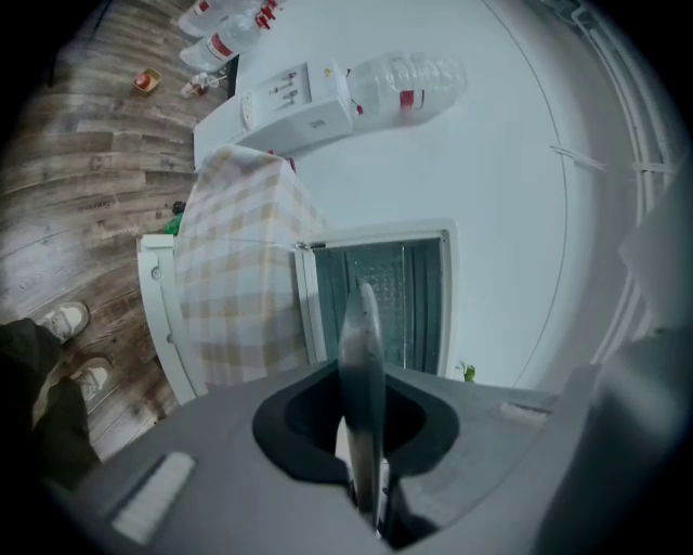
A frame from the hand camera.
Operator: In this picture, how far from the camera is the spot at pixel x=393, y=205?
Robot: 72.3 cm
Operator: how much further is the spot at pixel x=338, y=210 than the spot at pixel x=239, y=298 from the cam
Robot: 57.3 cm
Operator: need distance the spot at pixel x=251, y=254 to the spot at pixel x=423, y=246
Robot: 26.9 cm
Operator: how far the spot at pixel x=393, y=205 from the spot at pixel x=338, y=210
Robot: 27.1 cm
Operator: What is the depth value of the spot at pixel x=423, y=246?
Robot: 25.1 cm
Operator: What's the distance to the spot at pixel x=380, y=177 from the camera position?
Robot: 68.9 cm
